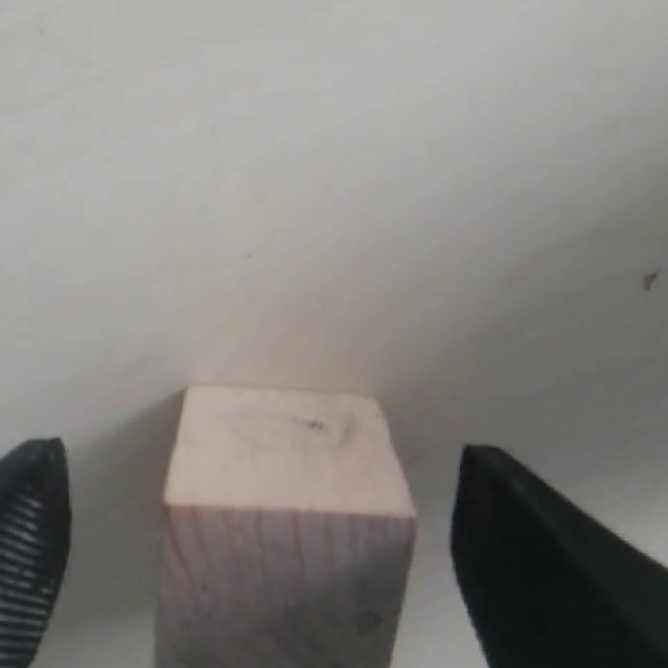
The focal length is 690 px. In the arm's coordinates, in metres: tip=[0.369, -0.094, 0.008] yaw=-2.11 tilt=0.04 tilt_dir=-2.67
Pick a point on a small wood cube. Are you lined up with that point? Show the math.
Small wood cube: pixel (290, 515)
Spot straight below the gripper: (271, 493)
Offset right in the picture: about 0.002 m
Offset up in the picture: about 0.006 m, ignoring height (the point only appears below the landing spot because of the viewpoint)
Picture right, in the arm's axes = (cos(yaw), sin(yaw)) = (cos(-2.11), sin(-2.11)) = (-0.513, -0.858)
Picture up, in the arm's axes = (-sin(yaw), cos(yaw)) = (0.858, -0.513)
Move = offset right * picture right + offset up * picture up = 0.002 * (-0.513, -0.858) + 0.006 * (0.858, -0.513) = (0.004, -0.005) m
New position = tip + move = (0.369, -0.094) + (0.004, -0.005) = (0.373, -0.099) m
Distance to move = sqrt(0.004^2 + (-0.005)^2) = 0.006 m
Lined up (within 0.02 m)? 0.006 < 0.02, so yes
